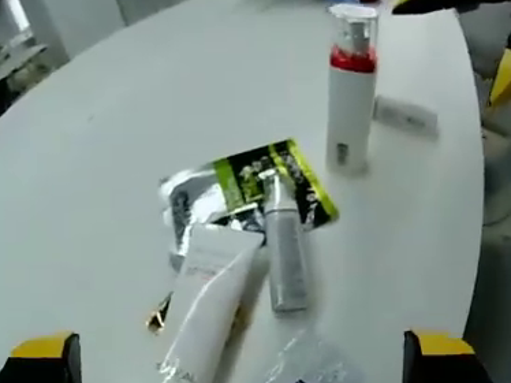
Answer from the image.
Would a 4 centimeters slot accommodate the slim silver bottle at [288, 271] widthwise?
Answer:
yes
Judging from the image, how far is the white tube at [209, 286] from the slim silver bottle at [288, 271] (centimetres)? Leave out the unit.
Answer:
6
